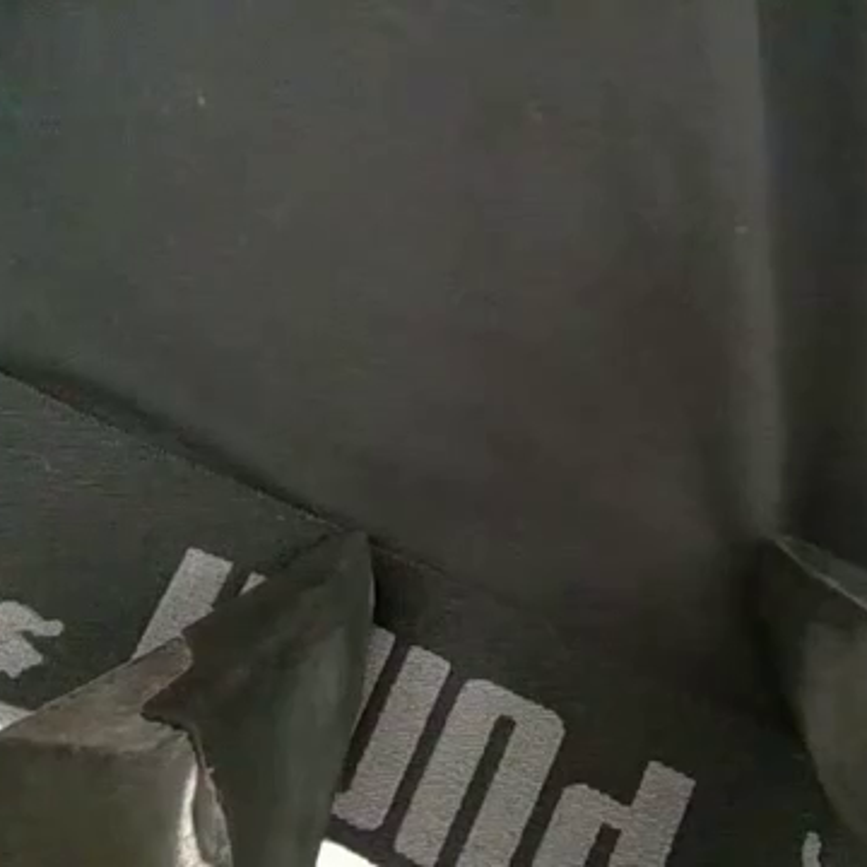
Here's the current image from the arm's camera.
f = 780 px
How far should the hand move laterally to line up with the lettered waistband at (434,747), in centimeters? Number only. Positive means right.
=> -1.8
